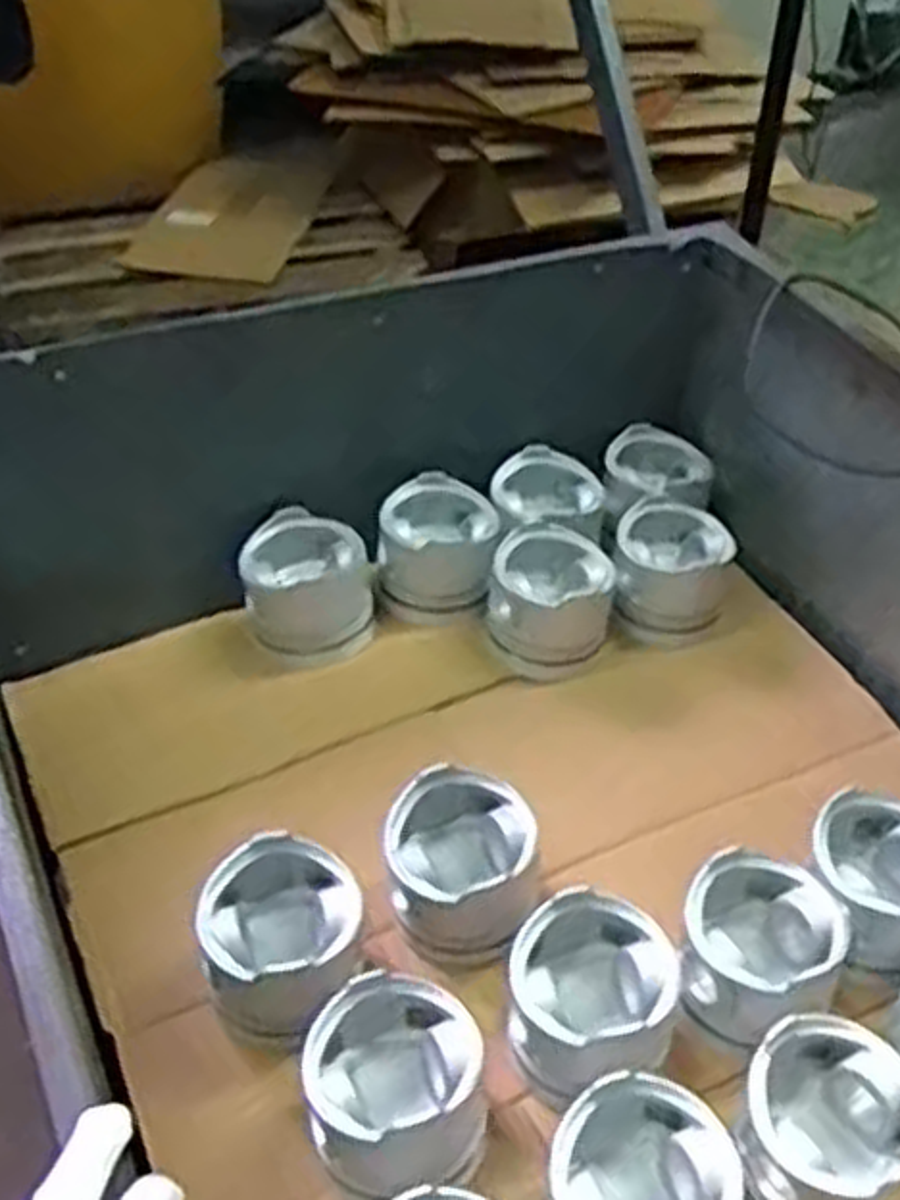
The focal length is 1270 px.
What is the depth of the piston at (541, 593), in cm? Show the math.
Opposite edges: (549, 524), (549, 681)
True size ~ 13.6 cm
Size in pixels = 681 - 524 = 157 px
Depth = focal length * true size / size in pixels = 1270 * 13.6 / 157 = 110.0 cm
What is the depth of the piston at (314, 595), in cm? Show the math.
Opposite edges: (302, 507), (302, 666)
True size ~ 13.5 cm
Size in pixels = 666 - 507 = 159 px
Depth = focal length * true size / size in pixels = 1270 * 13.5 / 159 = 107.8 cm
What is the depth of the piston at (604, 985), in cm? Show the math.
Opposite edges: (560, 891), (560, 1110)
True size ~ 14.0 cm
Size in pixels = 1110 - 891 = 219 px
Depth = focal length * true size / size in pixels = 1270 * 14.0 / 219 = 81.2 cm
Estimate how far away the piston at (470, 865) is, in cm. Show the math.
Opposite edges: (460, 766), (460, 965)
True size ~ 14.0 cm
Size in pixels = 965 - 766 = 199 px
Depth = focal length * true size / size in pixels = 1270 * 14.0 / 199 = 89.3 cm
